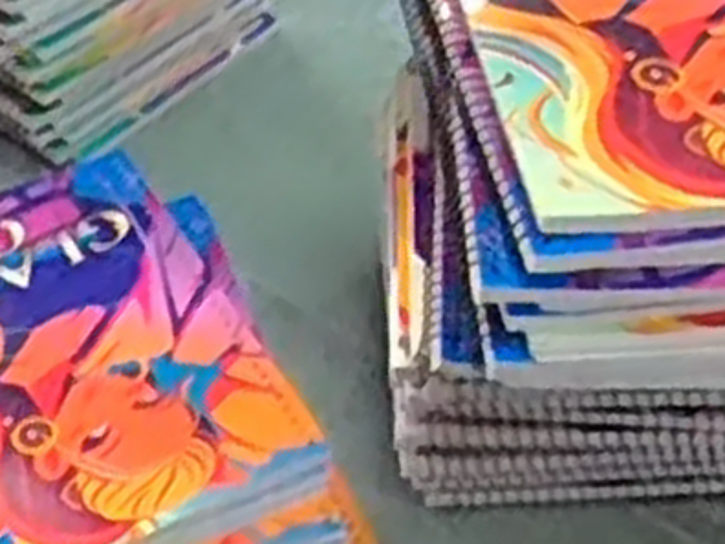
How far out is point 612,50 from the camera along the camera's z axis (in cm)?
43.9

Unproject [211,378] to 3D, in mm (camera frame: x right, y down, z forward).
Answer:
(-58, 41, 535)

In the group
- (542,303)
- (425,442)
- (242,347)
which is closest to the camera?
(542,303)

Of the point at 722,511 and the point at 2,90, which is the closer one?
the point at 722,511

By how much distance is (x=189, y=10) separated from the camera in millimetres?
723

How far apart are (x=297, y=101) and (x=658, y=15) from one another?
0.315 metres

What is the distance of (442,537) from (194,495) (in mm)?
96

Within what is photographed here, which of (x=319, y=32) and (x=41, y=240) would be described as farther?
(x=319, y=32)

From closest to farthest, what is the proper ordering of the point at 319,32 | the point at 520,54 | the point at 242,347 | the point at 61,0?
1. the point at 520,54
2. the point at 242,347
3. the point at 61,0
4. the point at 319,32

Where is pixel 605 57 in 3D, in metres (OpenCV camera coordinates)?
(0.077, -0.068, 0.436)

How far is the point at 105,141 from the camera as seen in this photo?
2.241 ft

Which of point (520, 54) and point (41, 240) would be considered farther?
point (41, 240)

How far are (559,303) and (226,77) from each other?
1.241 ft

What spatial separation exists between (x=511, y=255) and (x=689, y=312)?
5.8 cm

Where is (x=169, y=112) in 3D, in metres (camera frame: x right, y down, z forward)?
(-0.098, -0.081, 0.709)

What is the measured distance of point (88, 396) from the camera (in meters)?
0.530

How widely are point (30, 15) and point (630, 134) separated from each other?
328 millimetres

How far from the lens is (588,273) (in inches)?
15.26

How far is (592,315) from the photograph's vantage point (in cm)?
39.8

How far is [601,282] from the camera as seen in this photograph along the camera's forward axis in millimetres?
390

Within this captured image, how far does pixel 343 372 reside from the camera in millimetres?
592

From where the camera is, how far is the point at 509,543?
52.1cm

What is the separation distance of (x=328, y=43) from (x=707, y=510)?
0.361 metres
